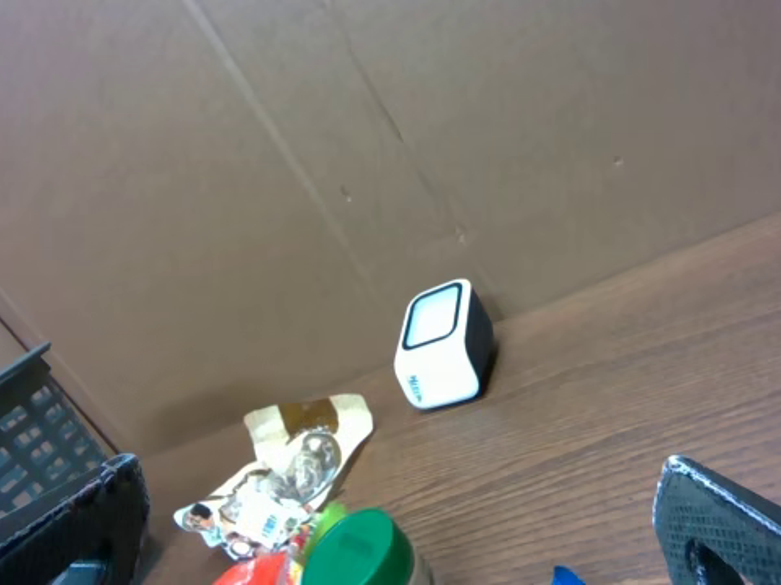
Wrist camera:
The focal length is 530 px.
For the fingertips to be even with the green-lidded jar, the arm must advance 14.2 centimeters.
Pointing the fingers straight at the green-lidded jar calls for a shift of 2.0 centimeters left and 19.6 centimeters down.
